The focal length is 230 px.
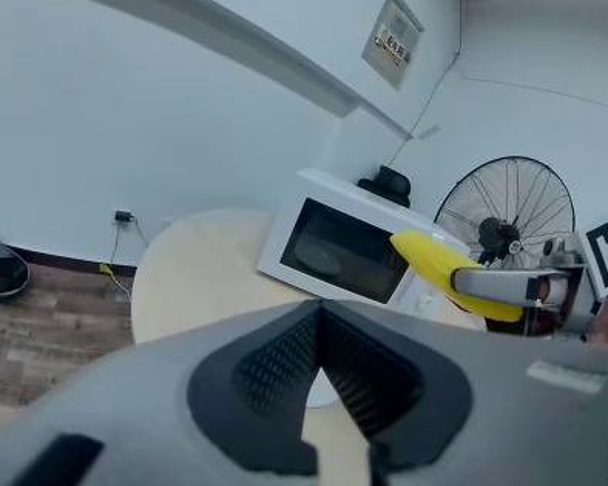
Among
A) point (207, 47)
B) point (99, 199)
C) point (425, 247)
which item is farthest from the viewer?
point (99, 199)

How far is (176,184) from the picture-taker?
1097mm

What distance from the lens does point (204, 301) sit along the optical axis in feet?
1.358

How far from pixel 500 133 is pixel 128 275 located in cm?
256.7

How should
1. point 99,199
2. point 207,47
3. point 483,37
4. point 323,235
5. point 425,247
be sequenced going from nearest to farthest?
point 425,247 → point 323,235 → point 207,47 → point 99,199 → point 483,37

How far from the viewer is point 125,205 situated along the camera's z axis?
1017mm

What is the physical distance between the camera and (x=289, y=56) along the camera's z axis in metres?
0.945

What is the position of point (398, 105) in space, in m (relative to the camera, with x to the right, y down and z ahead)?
(0.681, -0.950, 1.377)

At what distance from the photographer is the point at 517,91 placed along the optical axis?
1046mm

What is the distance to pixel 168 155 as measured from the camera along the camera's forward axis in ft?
3.269

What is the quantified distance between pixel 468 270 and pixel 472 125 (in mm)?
1788

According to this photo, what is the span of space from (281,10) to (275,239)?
1.039 m

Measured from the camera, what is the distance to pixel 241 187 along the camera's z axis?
1293mm

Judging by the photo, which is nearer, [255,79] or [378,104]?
[255,79]

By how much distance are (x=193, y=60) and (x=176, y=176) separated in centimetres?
57.7

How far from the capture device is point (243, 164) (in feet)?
3.997

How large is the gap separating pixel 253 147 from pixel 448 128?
1.465 m

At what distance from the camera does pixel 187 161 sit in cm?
105.9

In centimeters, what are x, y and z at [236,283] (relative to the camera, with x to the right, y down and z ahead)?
(-14.2, 8.8, 49.8)

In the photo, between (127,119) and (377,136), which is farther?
(377,136)

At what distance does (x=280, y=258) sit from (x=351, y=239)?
16.2cm

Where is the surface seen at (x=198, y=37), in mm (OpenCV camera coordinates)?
(-501, -899, 743)
